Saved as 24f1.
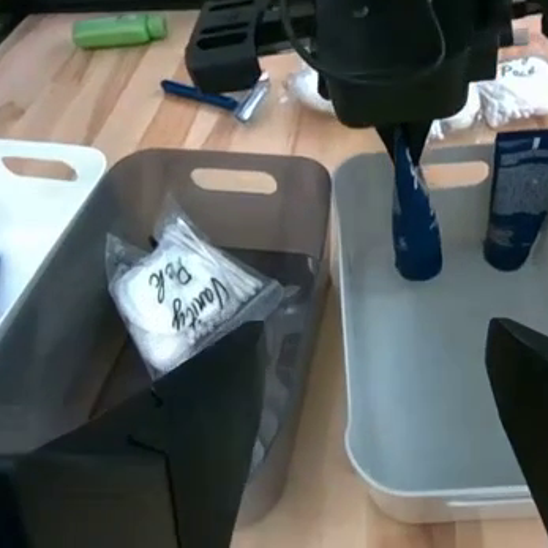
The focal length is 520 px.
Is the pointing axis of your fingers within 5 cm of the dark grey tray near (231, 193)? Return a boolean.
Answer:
false
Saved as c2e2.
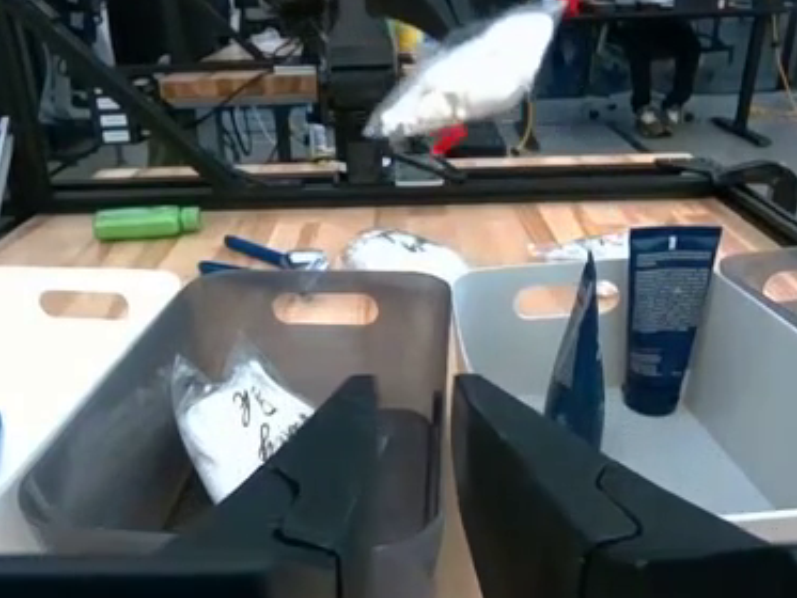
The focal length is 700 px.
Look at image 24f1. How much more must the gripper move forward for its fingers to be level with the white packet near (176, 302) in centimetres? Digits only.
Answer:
17.7
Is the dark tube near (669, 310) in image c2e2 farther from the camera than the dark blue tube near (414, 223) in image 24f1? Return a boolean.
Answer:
true
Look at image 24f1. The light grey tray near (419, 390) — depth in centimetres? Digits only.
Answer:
29.6
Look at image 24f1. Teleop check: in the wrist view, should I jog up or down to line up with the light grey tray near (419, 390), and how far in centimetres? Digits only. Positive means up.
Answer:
-11.8
